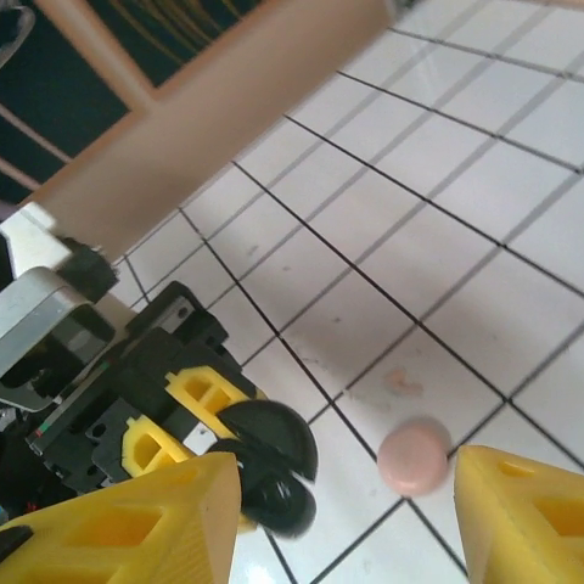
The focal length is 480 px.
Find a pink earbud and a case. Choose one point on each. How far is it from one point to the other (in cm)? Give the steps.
Pink earbud: pixel (414, 456), depth ≈ 33.4 cm
Case: pixel (271, 460), depth ≈ 17.3 cm
Difference across the image ≈ 9.4 cm
Depth difference = 33.4 − 17.3 = 16.1 cm
Total distance = √(difference across the image² + depth difference²) = √(9.4² + 16.1²) = 18.6 cm
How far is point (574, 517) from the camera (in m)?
0.070
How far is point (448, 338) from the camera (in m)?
0.393
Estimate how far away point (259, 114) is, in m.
0.739
